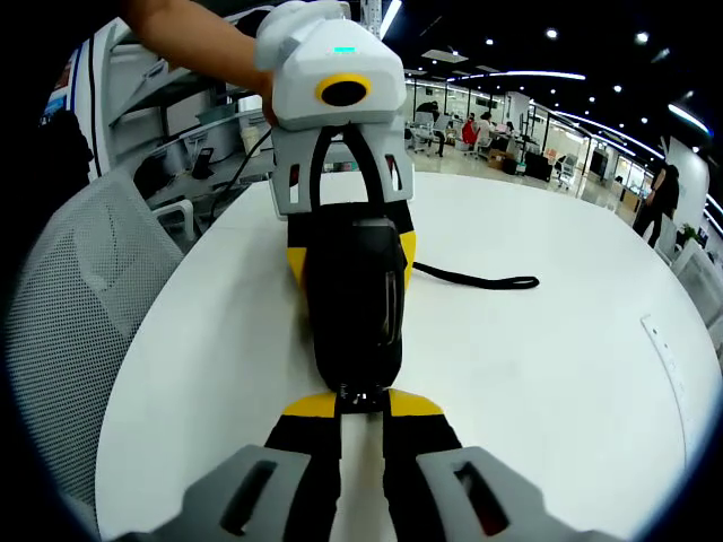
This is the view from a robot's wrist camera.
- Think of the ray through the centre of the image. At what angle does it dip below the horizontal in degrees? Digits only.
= 39
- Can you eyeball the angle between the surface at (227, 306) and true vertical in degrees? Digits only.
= 90
